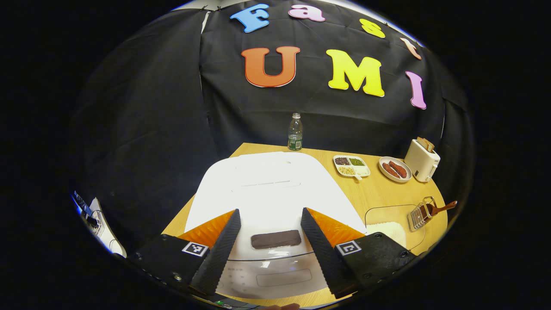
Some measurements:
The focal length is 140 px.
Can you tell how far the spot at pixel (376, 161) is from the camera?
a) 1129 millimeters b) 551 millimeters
b
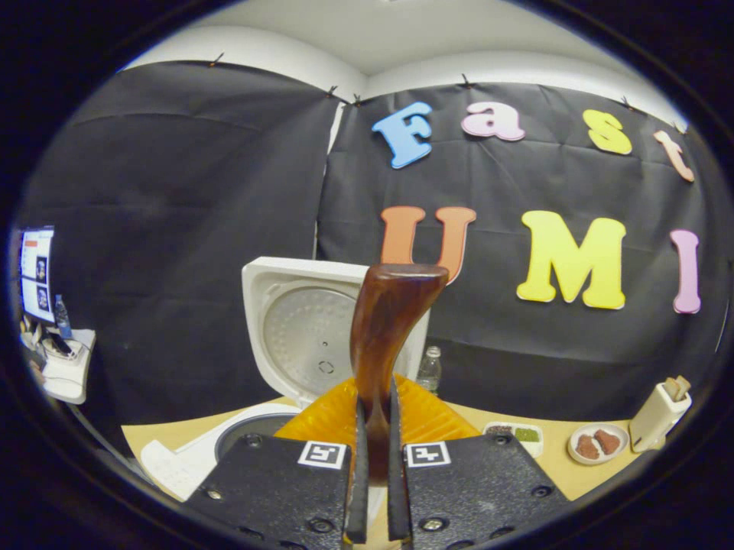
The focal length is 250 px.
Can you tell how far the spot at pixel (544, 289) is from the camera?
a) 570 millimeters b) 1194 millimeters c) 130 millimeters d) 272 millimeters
a
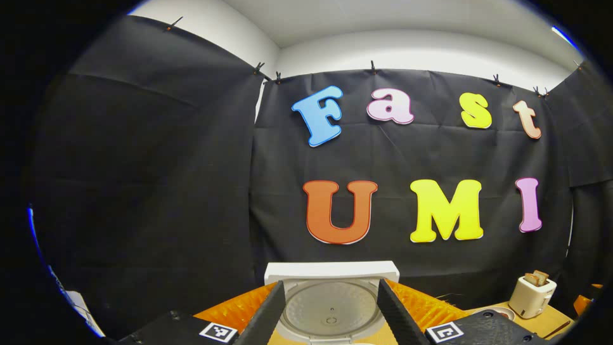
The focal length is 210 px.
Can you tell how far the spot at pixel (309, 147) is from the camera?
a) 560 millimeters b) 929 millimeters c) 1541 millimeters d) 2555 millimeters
b
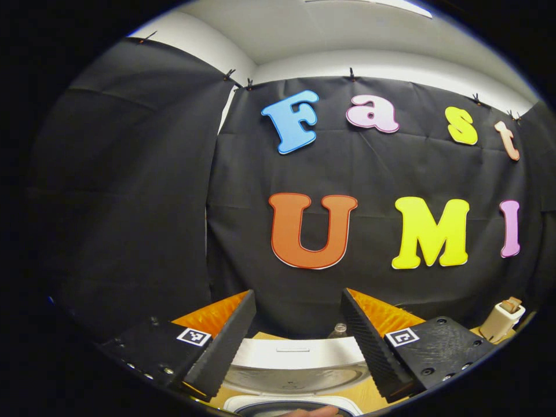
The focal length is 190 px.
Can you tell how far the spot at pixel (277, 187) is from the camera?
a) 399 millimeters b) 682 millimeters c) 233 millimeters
b
